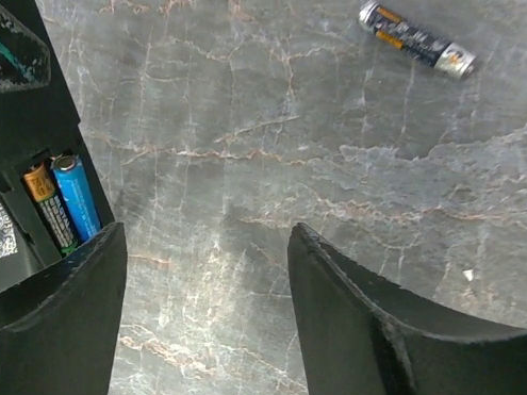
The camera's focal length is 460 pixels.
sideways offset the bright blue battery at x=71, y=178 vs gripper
From here, 1.9 inches to the left.

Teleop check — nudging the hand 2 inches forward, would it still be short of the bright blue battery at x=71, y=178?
No.

